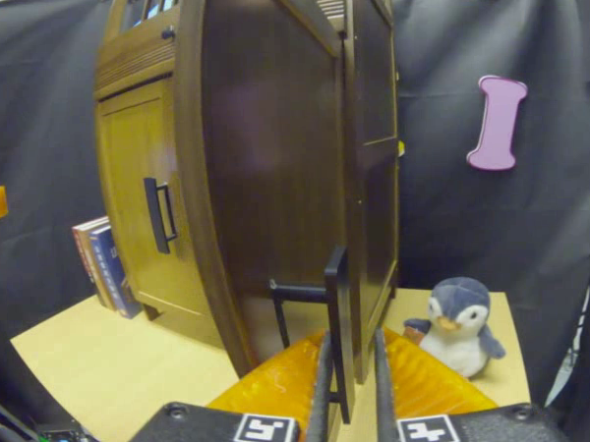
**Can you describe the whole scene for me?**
A gripper with orange fingers is in front of a brown wooden cabinet standing on a light-coloured surface. A plush penguin sits to the right of the cabinet and some books stand to the left. Dark fabric hangs behind everything, with a pink letter-like shape on it.

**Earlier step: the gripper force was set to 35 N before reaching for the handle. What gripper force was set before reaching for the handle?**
35 N

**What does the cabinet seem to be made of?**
The cabinet seems to be made of wood.

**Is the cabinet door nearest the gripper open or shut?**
Open

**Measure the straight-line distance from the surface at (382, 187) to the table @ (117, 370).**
28.7 inches

